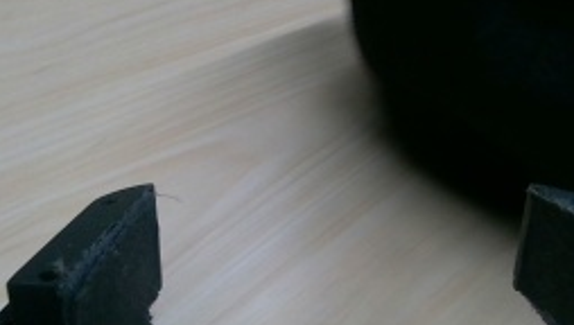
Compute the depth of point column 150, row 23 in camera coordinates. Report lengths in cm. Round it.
The camera is 29 centimetres from point column 150, row 23.

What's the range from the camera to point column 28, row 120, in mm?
The camera is 218 millimetres from point column 28, row 120.

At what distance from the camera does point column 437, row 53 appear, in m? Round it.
Point column 437, row 53 sits about 0.18 metres away.

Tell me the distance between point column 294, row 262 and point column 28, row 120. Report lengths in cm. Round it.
13 centimetres

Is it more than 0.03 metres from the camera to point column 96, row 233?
yes

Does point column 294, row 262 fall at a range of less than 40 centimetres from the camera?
yes

